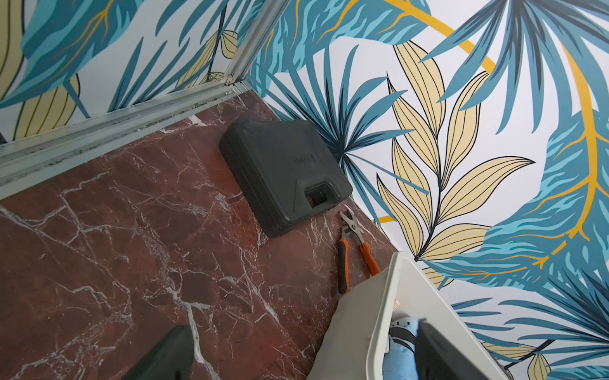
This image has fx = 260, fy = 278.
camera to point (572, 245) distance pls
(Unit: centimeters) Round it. Seen from the camera, point (572, 245) lies at a depth of 58 cm.
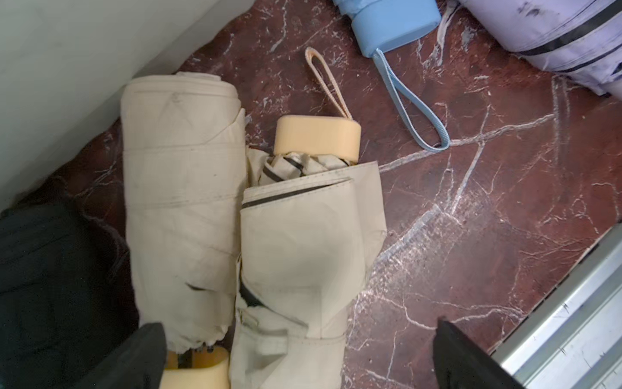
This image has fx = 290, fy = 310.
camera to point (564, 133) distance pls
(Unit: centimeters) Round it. Seen from the camera, point (564, 133) lies at a depth of 21 cm.
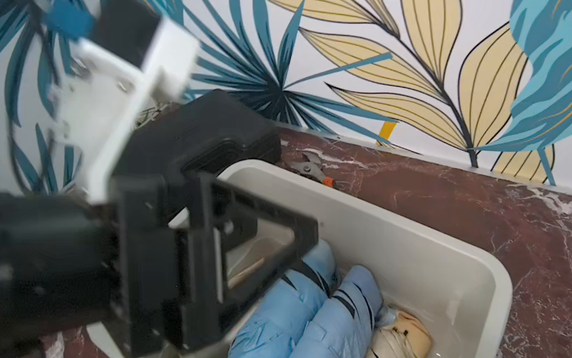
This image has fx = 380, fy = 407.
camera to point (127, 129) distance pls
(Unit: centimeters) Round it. Seen from the camera, point (127, 129) lies at a depth of 18 cm.
